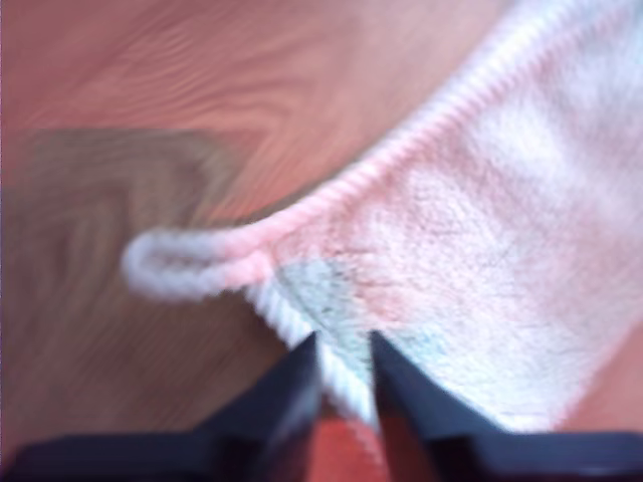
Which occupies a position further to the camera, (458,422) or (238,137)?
(238,137)

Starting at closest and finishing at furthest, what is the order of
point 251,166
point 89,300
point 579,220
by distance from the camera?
point 89,300 → point 251,166 → point 579,220

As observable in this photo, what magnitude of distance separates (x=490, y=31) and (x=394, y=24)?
5.1 cm

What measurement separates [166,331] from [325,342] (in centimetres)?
6.1

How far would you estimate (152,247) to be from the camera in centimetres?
17.5

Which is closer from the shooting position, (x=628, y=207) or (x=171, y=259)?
(x=171, y=259)

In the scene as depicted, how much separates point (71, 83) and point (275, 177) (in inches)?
3.41

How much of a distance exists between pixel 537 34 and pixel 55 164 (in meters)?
0.232

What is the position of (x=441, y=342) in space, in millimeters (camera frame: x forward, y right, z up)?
(195, 48, -41)

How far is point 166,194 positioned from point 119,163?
0.070 feet

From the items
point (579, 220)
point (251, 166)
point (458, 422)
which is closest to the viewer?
point (458, 422)

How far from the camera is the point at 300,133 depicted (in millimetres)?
197

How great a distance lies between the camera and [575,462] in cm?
5.2

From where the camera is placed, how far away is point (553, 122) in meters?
0.228

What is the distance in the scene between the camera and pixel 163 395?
0.545 ft

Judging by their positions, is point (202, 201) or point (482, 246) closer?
point (202, 201)

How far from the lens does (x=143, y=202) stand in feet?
0.580

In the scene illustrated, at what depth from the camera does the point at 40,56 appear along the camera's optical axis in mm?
178

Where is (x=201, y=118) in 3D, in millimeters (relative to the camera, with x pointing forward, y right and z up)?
(188, -52, 53)

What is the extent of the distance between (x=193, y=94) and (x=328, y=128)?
5.8 cm

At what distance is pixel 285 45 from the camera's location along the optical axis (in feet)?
0.663

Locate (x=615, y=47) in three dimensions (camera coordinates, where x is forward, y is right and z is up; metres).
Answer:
(0.245, 0.155, 0.107)

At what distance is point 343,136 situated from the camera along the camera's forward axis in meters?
0.201
